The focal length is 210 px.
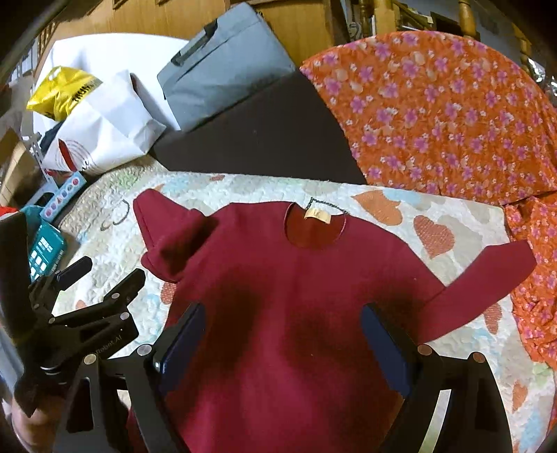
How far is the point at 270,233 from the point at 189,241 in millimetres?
139

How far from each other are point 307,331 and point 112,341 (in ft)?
0.693

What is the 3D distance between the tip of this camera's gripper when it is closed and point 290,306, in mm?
150

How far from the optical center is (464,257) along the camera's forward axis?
27.5cm

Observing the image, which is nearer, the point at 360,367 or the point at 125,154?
the point at 360,367

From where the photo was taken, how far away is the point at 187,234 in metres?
0.334

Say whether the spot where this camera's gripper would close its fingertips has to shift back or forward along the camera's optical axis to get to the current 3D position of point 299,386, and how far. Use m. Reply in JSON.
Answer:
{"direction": "forward", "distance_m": 0.076}

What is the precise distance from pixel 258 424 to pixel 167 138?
0.763 meters

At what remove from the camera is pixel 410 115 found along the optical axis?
294mm

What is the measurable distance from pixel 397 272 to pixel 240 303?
230 mm

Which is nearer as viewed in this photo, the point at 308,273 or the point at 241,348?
the point at 241,348

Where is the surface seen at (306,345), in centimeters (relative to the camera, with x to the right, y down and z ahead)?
(3.1, 11.8, 23.5)

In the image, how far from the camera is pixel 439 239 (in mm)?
306

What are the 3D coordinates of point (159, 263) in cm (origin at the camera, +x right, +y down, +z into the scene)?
(-19.2, 2.7, 30.3)

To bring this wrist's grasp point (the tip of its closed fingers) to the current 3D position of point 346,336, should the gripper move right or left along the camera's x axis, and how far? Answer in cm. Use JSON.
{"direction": "right", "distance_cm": 8.0}

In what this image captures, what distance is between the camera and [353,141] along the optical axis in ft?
1.269

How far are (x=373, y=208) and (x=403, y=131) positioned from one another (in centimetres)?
17.4

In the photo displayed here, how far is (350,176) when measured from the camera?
0.452 metres

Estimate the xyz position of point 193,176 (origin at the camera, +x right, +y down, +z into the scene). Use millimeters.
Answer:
(-239, -193, 534)

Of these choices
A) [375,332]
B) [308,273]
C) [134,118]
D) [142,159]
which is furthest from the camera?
[142,159]

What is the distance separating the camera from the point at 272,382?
0.694 feet

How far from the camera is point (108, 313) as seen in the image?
4.46 inches

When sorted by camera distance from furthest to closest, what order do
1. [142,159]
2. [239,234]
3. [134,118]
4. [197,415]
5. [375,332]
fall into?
[142,159], [134,118], [239,234], [197,415], [375,332]

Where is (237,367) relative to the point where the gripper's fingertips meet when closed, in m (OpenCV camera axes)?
(-0.052, 0.110, 0.098)

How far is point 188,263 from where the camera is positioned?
0.343m

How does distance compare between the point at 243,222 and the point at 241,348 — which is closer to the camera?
the point at 241,348

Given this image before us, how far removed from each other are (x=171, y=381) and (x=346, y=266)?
27.4 centimetres
